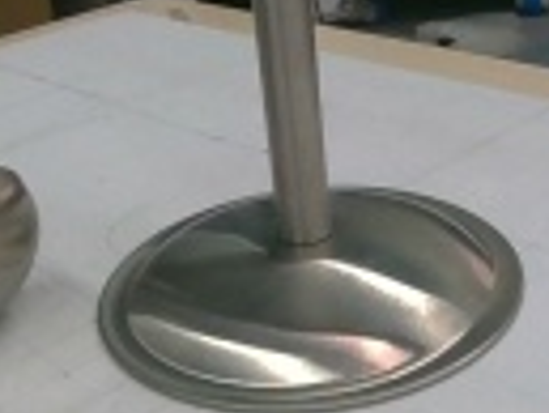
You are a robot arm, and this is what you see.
(1) How far does the camera sit from the point at (508, 70)? Use a full sentence.
Solution: Seen from the camera, the point at (508, 70) lies at a depth of 51.0 cm.
(2) Would you say the point at (214, 261) sits under 14 cm away from the camera? (yes/no)
Solution: No.
(3) At what distance from the camera does the point at (385, 91) appear? Use a full sentence.
Solution: From the look of it, the point at (385, 91) is 50.3 cm from the camera.
(4) Is the camera more than 100 cm away from the point at (100, 146)? (yes/no)
Solution: No.
(5) Taking depth into account, what's the distance between the point at (470, 65) and the point at (385, 91)? Use a full sentence.
Solution: The Euclidean distance from the point at (470, 65) to the point at (385, 91) measures 5.9 cm.
(6) Based on this photo, what's the distance between the point at (508, 70) and the point at (100, 146)? Use a full sentence.
Solution: In the real scene, the point at (508, 70) and the point at (100, 146) are separated by 22.4 cm, point to point.
(7) In this picture, how far from the camera is the point at (338, 368)? Use a full sentence.
Solution: The range from the camera to the point at (338, 368) is 27.0 cm.
(8) What's the depth to the point at (257, 270)? Use a full sentence.
Solution: From the viewpoint of this photo, the point at (257, 270) is 31.9 cm away.
